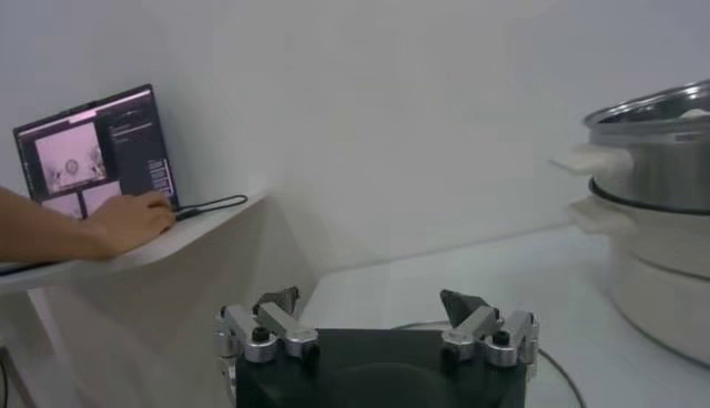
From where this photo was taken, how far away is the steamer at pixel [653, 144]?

About 29.8 cm.

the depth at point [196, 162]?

About 75.7 cm.

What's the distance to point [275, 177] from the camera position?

About 73.8 cm.

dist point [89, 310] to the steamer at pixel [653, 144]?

About 113.3 cm.

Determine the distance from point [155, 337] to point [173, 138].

About 49.3 cm.

